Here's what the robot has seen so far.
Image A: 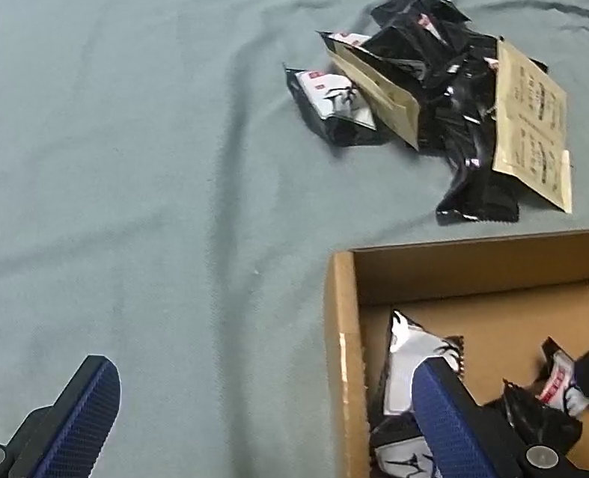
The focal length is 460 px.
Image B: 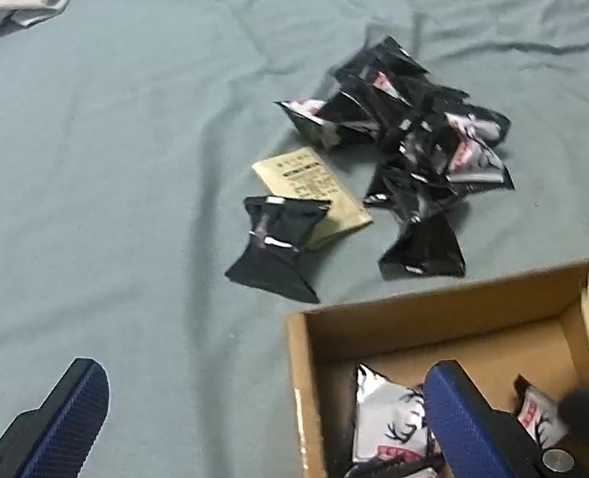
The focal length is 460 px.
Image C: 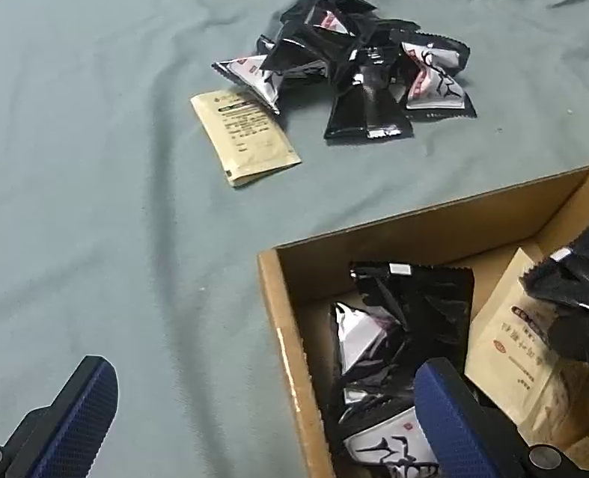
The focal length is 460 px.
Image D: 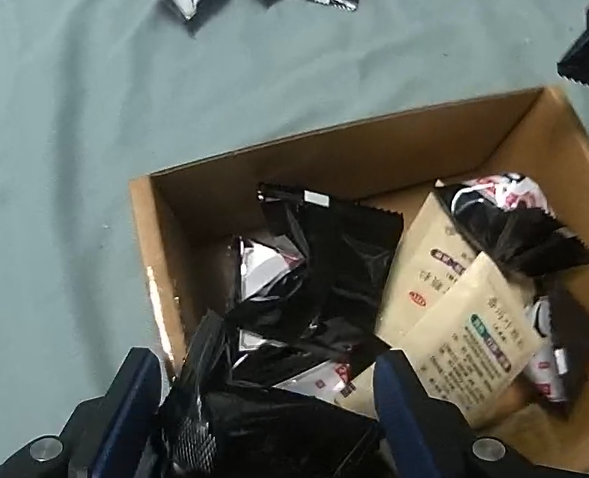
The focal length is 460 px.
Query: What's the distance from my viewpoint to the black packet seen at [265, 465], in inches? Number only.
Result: 4.0
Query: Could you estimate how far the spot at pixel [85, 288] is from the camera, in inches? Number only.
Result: 8.2
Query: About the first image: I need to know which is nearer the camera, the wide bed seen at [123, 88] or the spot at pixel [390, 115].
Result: spot at pixel [390, 115]
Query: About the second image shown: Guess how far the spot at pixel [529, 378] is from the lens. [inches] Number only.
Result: 9.2
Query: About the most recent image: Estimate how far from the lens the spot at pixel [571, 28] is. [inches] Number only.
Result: 10.8
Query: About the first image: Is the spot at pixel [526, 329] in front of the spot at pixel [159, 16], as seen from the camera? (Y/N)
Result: Y
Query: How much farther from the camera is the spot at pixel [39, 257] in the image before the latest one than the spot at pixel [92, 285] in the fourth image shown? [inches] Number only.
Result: 2.3
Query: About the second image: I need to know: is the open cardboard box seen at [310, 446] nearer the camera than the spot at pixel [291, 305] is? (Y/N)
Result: Y
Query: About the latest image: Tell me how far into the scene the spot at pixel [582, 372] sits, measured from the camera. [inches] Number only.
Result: 6.2
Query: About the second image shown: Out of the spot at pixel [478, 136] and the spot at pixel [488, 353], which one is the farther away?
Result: spot at pixel [478, 136]
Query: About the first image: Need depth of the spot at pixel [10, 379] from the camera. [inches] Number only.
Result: 8.9
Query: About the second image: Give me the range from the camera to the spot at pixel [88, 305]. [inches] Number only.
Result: 10.9
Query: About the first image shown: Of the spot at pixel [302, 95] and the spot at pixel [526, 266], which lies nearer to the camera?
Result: spot at pixel [526, 266]
